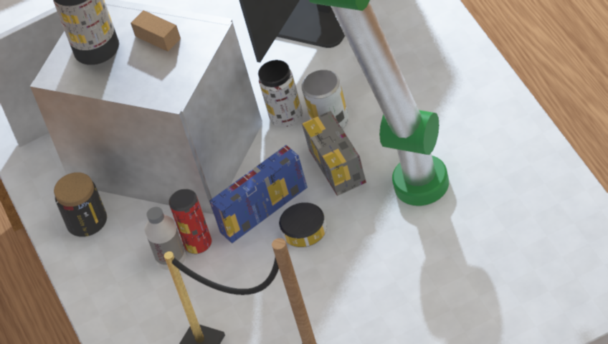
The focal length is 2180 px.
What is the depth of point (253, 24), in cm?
414.9
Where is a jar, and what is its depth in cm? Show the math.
Location: (79, 204)
Edges: (67, 174), (92, 233)
Size in pixels = √((92 − 67)² + (233 − 174)²) = 64 px
Actual size ≈ 12.3 cm
Distance = focal length × actual size ÷ size in pixels = 2180 × 12.3 ÷ 64 = 419.0 cm
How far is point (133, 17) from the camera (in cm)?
407.5
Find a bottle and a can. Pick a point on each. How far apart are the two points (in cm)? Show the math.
Bottle: at (163, 237), depth ≈ 396.4 cm
Can: at (325, 95), depth ≈ 409.8 cm
Offset in the image plane ≈ 39.5 cm
Depth offset = 409.8 − 396.4 = 13.4 cm
Distance = √(offset in the image plane² + depth offset²) = √(39.5² + 13.4²) = 41.7 cm
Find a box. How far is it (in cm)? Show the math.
Location: (155, 30)
Edges: (132, 20), (178, 41)
Size in pixels = √((178 − 132)² + (41 − 20)²) = 51 px
Actual size ≈ 9.4 cm
Distance = focal length × actual size ÷ size in pixels = 2180 × 9.4 ÷ 51 = 401.8 cm
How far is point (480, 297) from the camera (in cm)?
385.9
